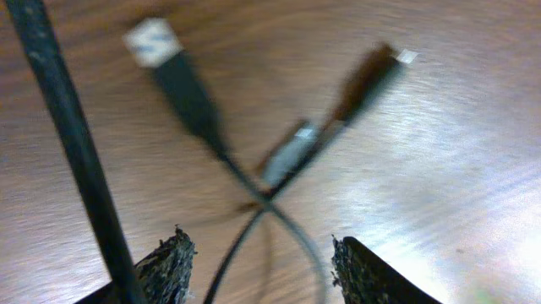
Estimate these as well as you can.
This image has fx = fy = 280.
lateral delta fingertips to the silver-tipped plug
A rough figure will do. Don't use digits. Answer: Left by four centimetres
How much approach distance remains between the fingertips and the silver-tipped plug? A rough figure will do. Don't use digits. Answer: Three centimetres
